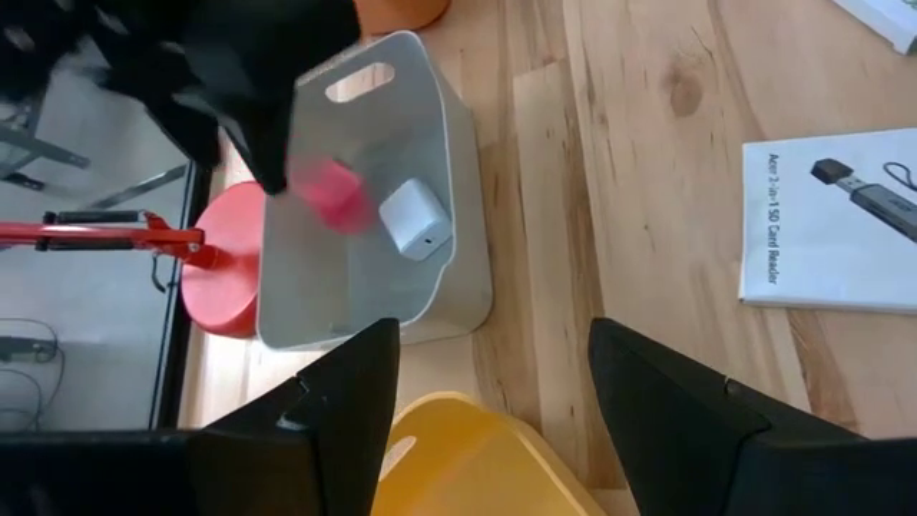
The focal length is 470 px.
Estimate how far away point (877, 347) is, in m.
0.21
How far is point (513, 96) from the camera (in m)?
0.35
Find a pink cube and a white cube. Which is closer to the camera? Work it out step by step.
Pink cube: at (331, 194), depth ≈ 38.3 cm
White cube: at (417, 218), depth ≈ 32.7 cm
Comparison: 32.7 < 38.3
Closer: white cube
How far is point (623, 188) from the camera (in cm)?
28.8
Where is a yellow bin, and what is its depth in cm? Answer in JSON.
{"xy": [444, 457], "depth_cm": 27.5}
